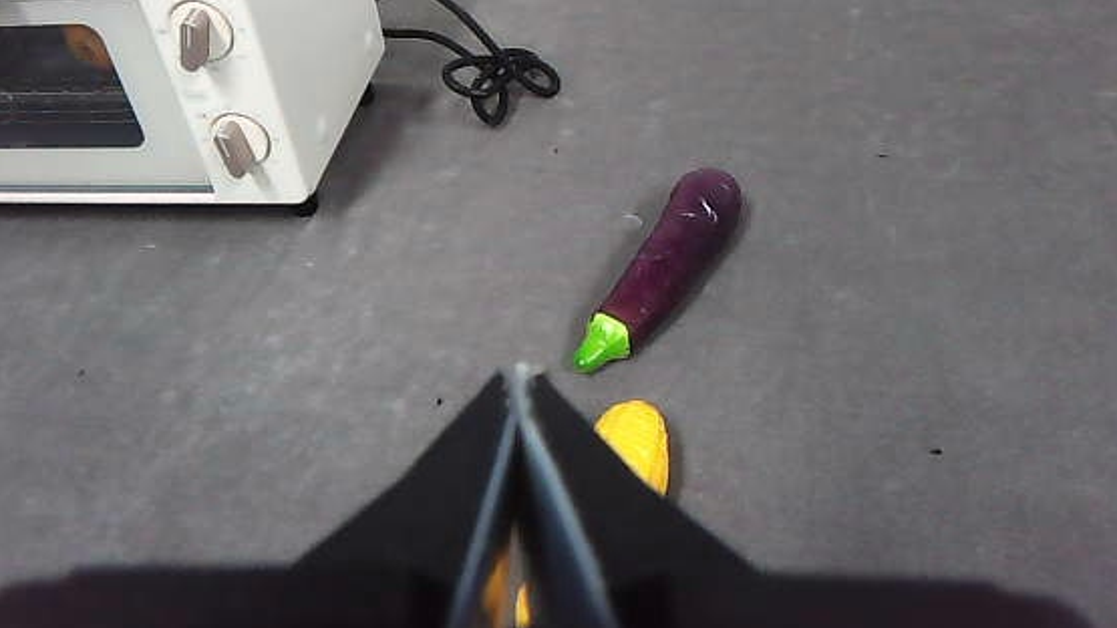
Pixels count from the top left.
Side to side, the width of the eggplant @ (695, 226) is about 0.037 m.
